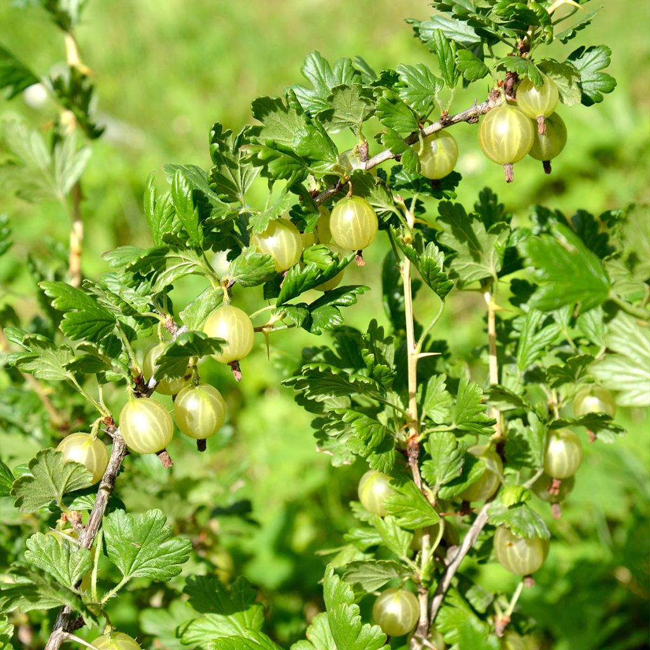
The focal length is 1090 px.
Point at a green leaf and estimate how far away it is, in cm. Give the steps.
Position in the image: (565, 270)
Edges: (532, 237), (597, 305)
Span in pixels = sqrt((597 - 532)^2 + (305 - 237)^2) = 94 px
Actual span ≈ 2.8 cm
Distance from the camera = focal length * actual span / span in pixels = 1090 * 2.8 / 94 = 32.5 cm
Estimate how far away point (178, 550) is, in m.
0.353
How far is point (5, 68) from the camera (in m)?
0.516
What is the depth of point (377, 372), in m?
0.366
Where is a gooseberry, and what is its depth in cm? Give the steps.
Position in the image: (506, 136)
Edges: (504, 105), (508, 182)
Span in pixels = sqrt((508 - 504)^2 + (182 - 105)^2) = 77 px
Actual span ≈ 2.6 cm
Distance from the camera = focal length * actual span / span in pixels = 1090 * 2.6 / 77 = 36.8 cm
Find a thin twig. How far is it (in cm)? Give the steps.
Position in the image: (457, 560)
Edges: (429, 619), (489, 503)
Span in pixels = sqrt((489 - 429)^2 + (619 - 503)^2) = 131 px
Actual span ≈ 4.7 cm
Distance from the camera = focal length * actual span / span in pixels = 1090 * 4.7 / 131 = 39.1 cm
